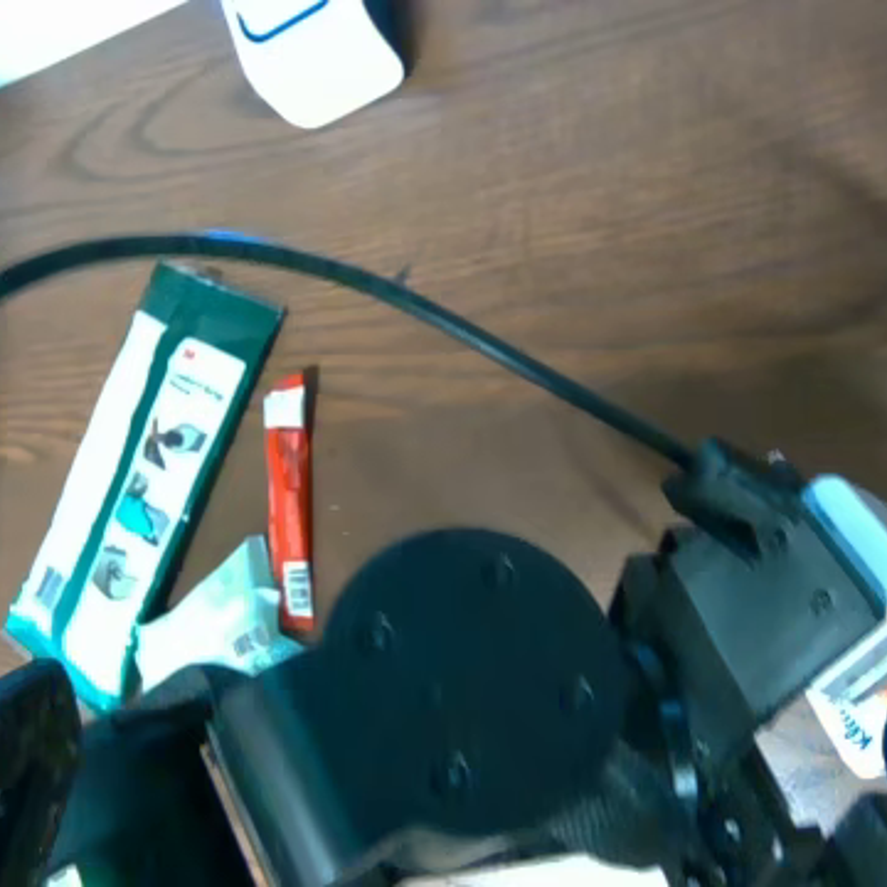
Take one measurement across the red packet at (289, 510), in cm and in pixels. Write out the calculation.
Actual span ≈ 15.3 cm
Endpoints: (285, 381), (294, 630)
Span in the image = √((294 - 285)² + (630 - 381)²) = 249 px
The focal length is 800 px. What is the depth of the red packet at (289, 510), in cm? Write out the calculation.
Distance = focal length × actual span / span in the image = 800 × 15.3 / 249 = 49.2 cm
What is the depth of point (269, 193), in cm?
54.9
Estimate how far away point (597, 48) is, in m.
0.45
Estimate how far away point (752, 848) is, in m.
0.20
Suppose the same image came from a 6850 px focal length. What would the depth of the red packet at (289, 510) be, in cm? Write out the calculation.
Distance = focal length × actual span / span in the image = 6850 × 15.3 / 249 = 420.9 cm
